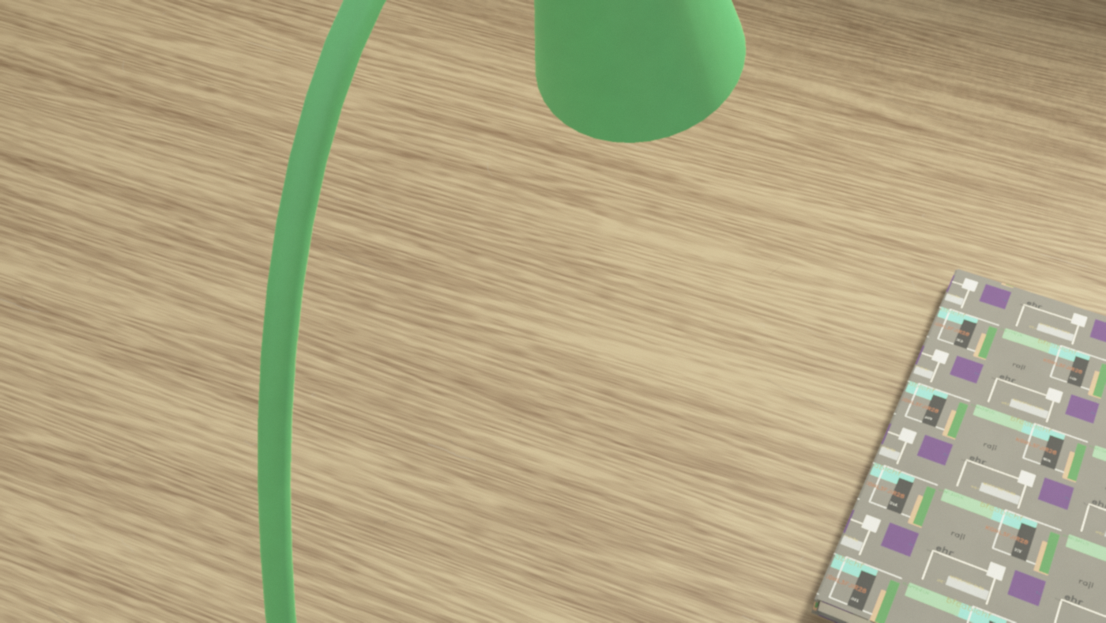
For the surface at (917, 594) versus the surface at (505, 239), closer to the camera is the surface at (917, 594).
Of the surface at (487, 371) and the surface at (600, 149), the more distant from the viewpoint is the surface at (600, 149).
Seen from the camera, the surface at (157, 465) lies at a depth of 73.3 centimeters.
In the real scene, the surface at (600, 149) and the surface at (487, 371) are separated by 19.9 centimeters, point to point.
